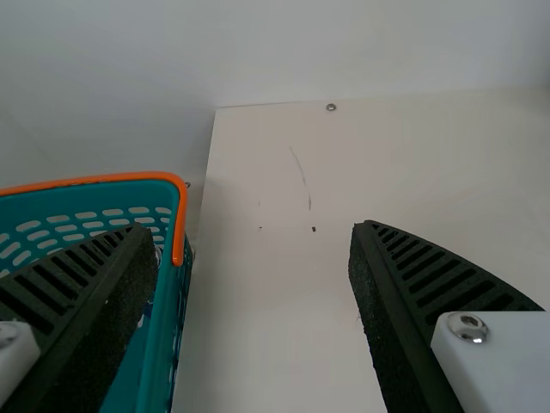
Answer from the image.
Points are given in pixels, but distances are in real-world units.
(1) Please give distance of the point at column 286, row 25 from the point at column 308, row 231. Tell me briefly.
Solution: Close to 10.0 inches.
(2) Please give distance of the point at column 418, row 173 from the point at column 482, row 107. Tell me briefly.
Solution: Close to 6.4 inches.
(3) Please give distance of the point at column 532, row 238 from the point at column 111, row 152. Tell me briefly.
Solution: Close to 23.6 inches.
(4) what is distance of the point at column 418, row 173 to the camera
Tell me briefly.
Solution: 15.6 inches from the camera.
